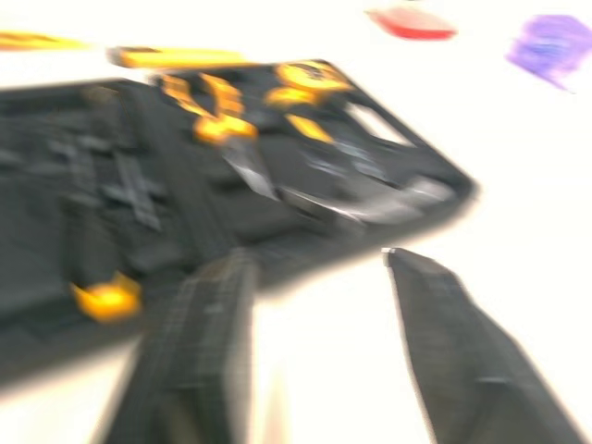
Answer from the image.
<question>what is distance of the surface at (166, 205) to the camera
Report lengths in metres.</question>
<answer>Depth: 0.220 metres.</answer>
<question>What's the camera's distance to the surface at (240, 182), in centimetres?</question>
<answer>Approximately 24.0 centimetres.</answer>
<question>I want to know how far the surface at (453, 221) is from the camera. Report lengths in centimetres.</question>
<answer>Maybe 27.2 centimetres.</answer>
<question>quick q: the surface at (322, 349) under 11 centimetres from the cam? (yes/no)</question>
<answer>no</answer>
